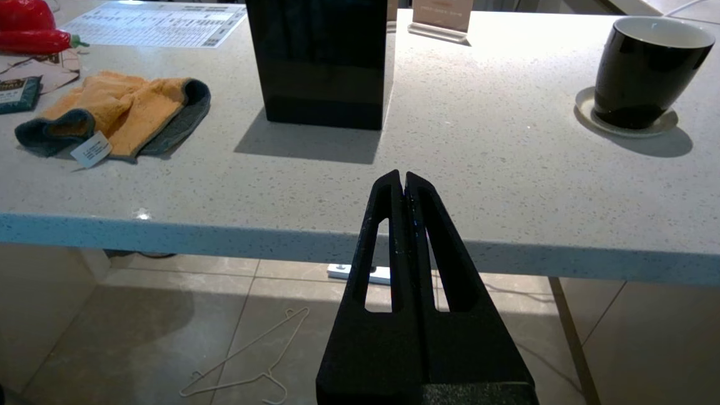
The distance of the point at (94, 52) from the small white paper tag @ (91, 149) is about 33.8 centimetres.
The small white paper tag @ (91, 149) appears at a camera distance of 35.8 centimetres.
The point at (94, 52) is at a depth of 60.3 centimetres.
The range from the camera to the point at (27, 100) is 43.0 centimetres.
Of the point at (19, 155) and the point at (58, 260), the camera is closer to the point at (19, 155).
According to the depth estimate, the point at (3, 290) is 110.0 centimetres from the camera.
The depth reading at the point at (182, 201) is 33.9 centimetres.
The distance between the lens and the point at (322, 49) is 37.6 centimetres.
